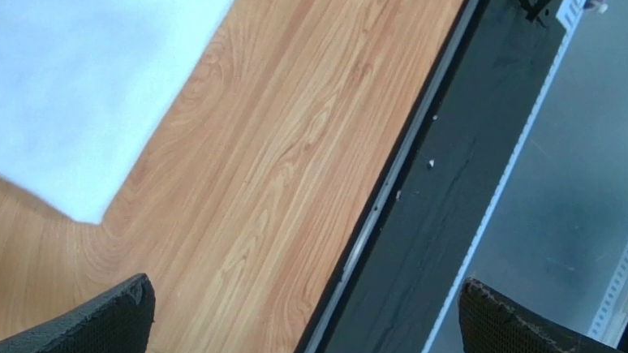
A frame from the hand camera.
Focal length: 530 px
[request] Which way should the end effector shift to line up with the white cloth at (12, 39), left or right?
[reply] left
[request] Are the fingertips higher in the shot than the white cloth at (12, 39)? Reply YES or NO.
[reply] NO
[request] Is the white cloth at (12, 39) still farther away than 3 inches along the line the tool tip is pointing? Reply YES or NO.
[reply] YES
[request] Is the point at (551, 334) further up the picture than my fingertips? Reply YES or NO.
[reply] NO
